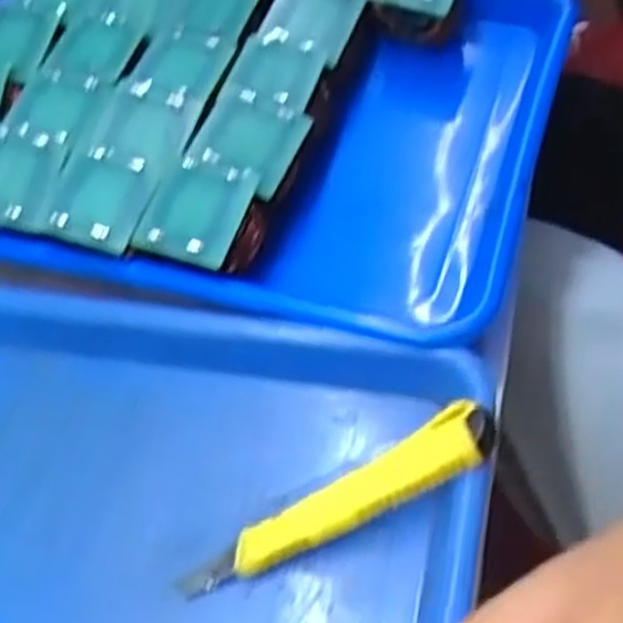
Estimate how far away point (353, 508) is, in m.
0.330
